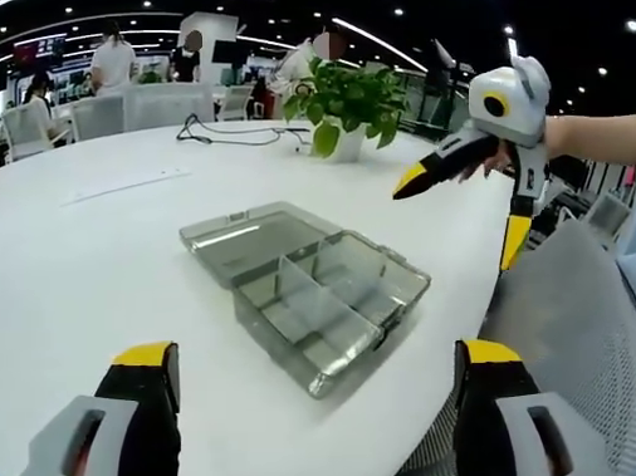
Measured from the camera, the spot at pixel (195, 276) is 0.26 meters away.
The estimated depth of the spot at pixel (162, 54) from the camera is 3.69 meters.
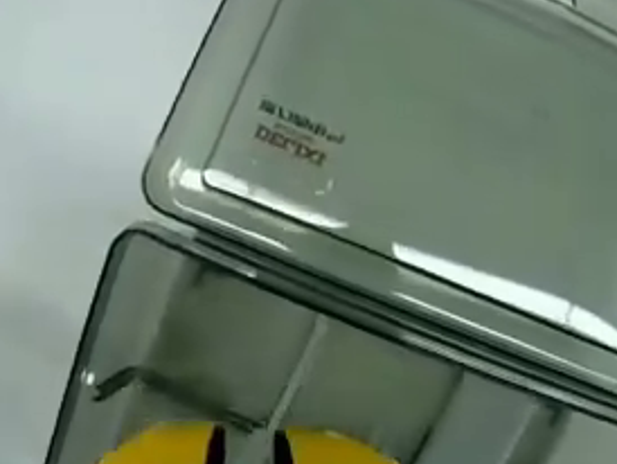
Measured from the camera, the spot at pixel (586, 253) is 0.12 meters away.
The estimated depth of the spot at pixel (133, 75) from the camera is 0.16 meters.
